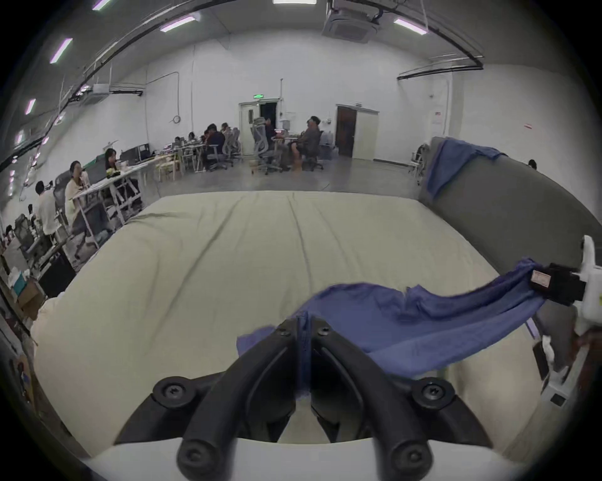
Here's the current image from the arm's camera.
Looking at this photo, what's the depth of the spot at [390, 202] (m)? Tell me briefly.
1.06 m, roughly.
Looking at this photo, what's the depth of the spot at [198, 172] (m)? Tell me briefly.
4.00 m, roughly.
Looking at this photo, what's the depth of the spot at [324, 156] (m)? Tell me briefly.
5.51 m, roughly.
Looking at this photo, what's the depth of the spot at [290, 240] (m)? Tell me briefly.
0.65 m, roughly.
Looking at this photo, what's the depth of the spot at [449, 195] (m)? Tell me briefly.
0.81 m, roughly.
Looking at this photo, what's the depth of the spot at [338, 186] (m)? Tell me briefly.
3.12 m, roughly.
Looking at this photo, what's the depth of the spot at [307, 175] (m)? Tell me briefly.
Depth: 3.64 m.
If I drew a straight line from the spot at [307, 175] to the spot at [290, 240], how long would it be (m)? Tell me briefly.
Approximately 3.30 m.
